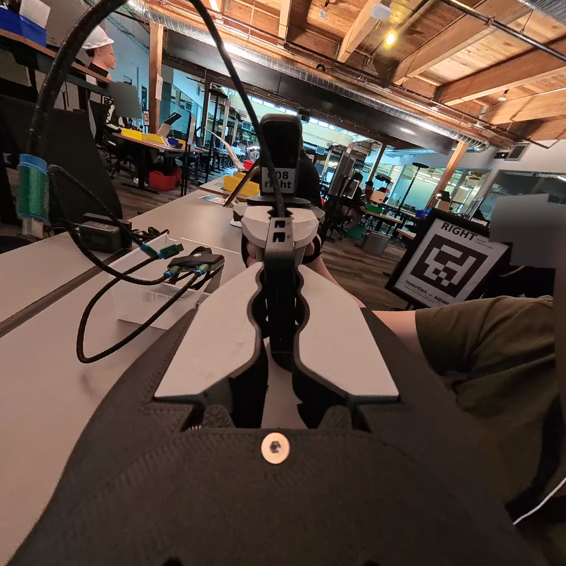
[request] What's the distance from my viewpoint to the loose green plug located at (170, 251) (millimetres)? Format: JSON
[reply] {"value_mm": 396}
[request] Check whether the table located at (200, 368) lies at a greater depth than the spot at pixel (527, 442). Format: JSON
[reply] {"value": false}
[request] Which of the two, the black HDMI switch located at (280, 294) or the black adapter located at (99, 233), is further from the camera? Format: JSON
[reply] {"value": "black adapter"}
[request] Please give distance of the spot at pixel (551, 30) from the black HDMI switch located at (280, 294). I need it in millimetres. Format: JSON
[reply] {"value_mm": 5439}
